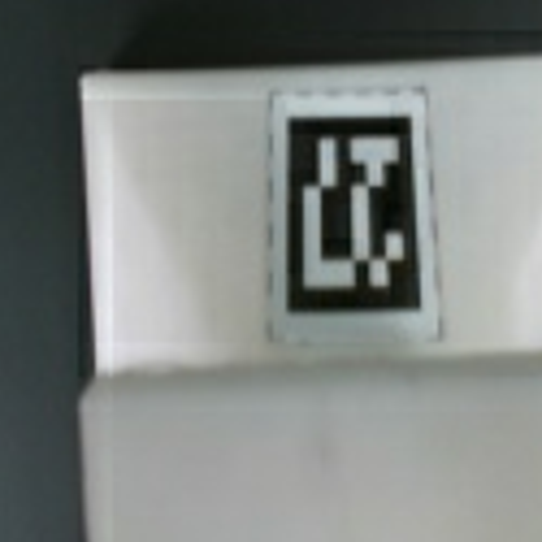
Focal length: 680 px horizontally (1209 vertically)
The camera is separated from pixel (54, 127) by 13 centimetres.
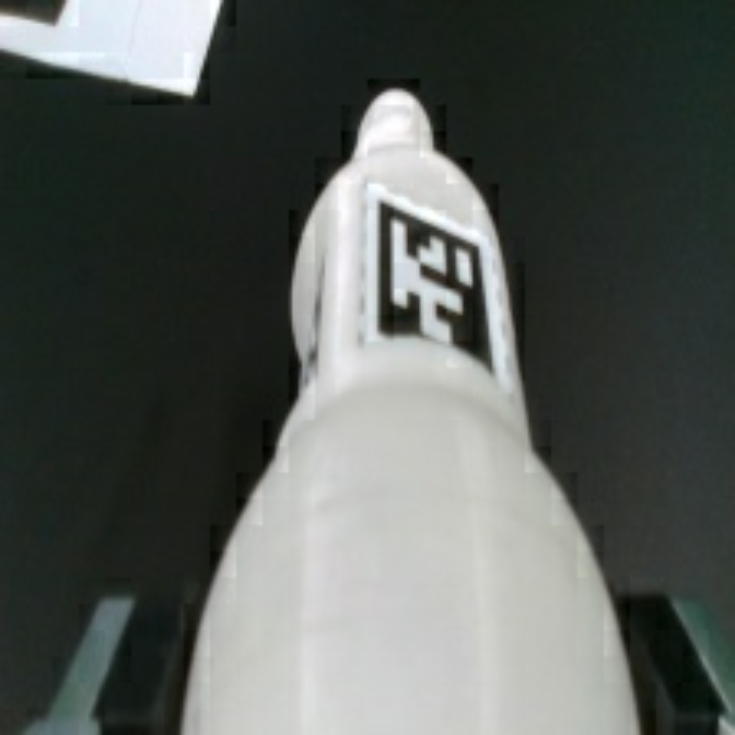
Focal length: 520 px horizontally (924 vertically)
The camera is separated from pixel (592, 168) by 16 centimetres.
